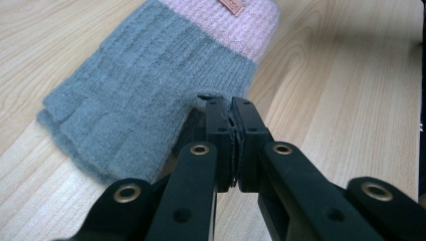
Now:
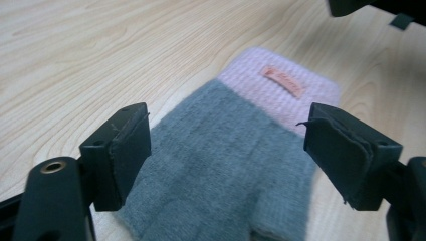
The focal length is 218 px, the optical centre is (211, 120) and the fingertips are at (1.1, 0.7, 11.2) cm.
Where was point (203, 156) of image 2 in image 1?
[133, 70]
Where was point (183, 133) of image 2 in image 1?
[117, 52]
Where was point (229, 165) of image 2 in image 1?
[157, 76]
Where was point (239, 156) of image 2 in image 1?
[169, 68]
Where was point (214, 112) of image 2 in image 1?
[148, 29]
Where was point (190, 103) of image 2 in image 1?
[126, 23]
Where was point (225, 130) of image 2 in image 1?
[157, 44]
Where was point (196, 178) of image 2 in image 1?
[126, 91]
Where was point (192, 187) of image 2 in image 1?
[123, 100]
